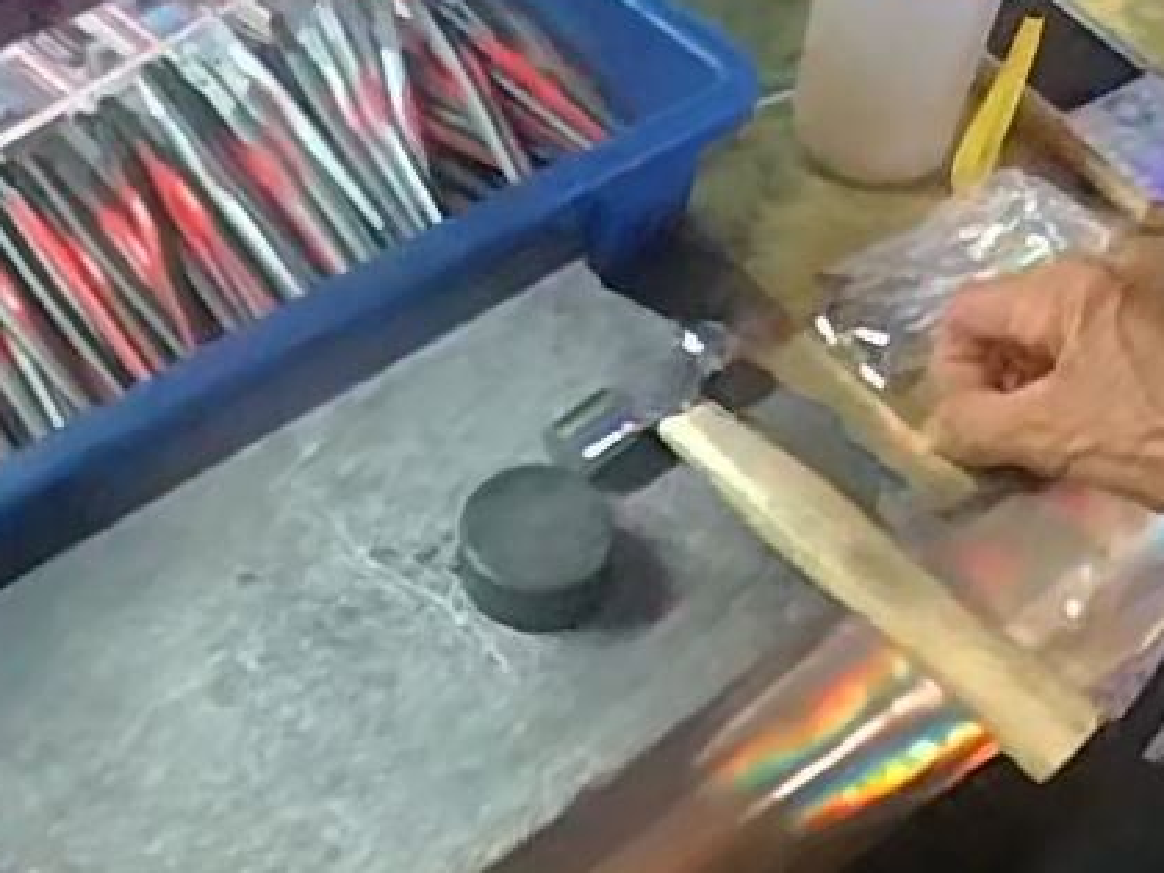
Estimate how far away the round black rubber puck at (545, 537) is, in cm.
39.2
